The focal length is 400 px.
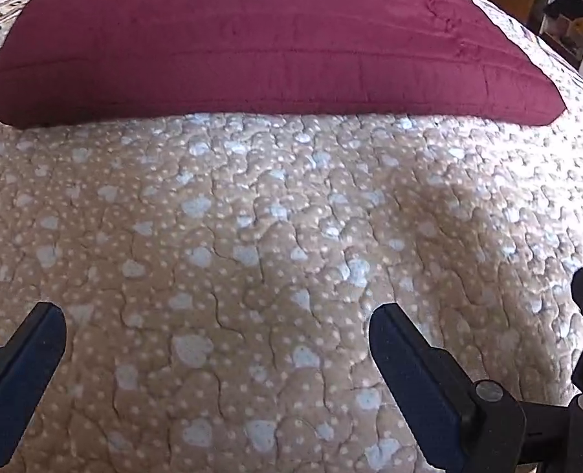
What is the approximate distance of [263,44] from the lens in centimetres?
25.8

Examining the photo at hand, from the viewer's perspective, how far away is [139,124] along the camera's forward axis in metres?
0.286

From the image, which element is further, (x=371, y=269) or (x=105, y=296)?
(x=371, y=269)

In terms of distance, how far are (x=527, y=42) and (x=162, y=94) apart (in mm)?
580

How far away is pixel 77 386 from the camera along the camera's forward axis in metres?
0.157

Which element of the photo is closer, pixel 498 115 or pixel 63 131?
pixel 63 131

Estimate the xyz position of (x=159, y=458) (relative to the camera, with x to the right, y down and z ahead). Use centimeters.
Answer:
(-5.1, 9.7, 14.6)

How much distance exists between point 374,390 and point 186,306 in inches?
4.00

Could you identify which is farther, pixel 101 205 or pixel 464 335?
pixel 101 205

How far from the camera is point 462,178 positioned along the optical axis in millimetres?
277

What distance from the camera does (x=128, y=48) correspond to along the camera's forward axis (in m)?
0.245

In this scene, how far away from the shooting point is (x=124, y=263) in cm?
20.6

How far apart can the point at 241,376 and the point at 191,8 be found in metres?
0.269

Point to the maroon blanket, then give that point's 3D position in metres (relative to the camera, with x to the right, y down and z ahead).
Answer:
[261, 24], at (-0.018, -0.156, 0.265)

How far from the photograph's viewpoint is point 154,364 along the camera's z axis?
0.565 ft

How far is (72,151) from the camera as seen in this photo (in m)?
0.260

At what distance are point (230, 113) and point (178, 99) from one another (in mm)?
47

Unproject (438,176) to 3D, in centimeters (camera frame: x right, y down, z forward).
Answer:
(10.8, -4.1, 27.5)
